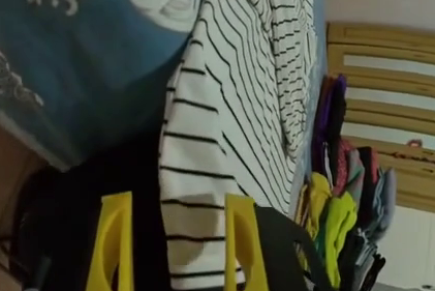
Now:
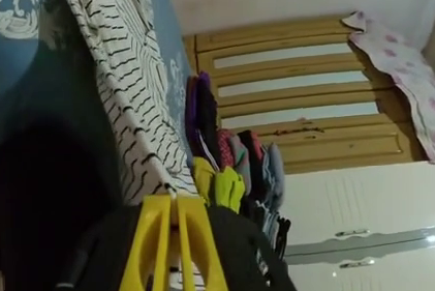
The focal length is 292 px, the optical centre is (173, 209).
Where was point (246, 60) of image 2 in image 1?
[377, 65]
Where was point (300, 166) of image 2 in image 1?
[409, 199]
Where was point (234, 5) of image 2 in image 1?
[374, 2]
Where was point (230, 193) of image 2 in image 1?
[343, 223]
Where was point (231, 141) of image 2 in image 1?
[350, 155]
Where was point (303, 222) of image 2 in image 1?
[396, 262]
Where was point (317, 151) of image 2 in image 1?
[430, 188]
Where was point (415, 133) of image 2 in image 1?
out of view
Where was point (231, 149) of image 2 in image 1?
[348, 164]
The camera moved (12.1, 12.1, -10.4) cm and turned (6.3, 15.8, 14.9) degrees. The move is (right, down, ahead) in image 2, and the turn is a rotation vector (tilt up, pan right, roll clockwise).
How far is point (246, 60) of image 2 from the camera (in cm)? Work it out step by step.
In image 1: (377, 65)
Lens distortion: too large to triangulate
Depth ≈ 310.1 cm
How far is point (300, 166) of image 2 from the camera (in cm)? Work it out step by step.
In image 1: (409, 199)
Lens distortion: too large to triangulate
Depth ≈ 246.0 cm
